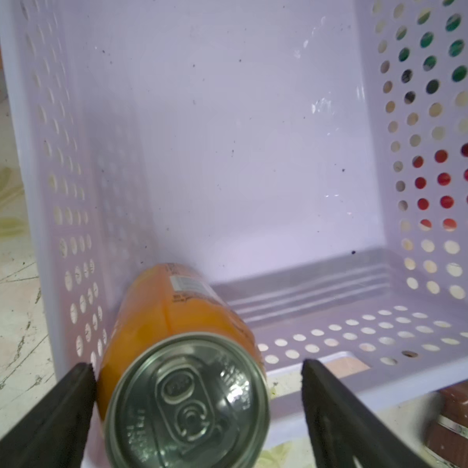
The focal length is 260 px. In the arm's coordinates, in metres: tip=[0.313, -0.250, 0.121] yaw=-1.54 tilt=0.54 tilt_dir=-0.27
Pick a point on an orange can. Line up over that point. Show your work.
Orange can: pixel (183, 389)
Where the gripper would land: (197, 376)
Gap right in the image ≈ -0.006 m
Gap up in the image ≈ 0.001 m
Image right, in the arm's axes = (cos(yaw), sin(yaw)) = (cos(-1.54), sin(-1.54)) = (0.031, -1.000)
Image up, in the arm's axes = (-sin(yaw), cos(yaw)) = (1.000, 0.031)
Move = gap right × image right + gap up × image up = -0.006 × (0.031, -1.000) + 0.001 × (1.000, 0.031) = (0.001, 0.006) m
Goal = tip + move = (0.313, -0.250) + (0.001, 0.006) = (0.314, -0.244) m
Length of the move = √(0.001² + 0.006²) = 0.006 m
Lined up already (within 0.02 m)? 0.006 < 0.02, so yes
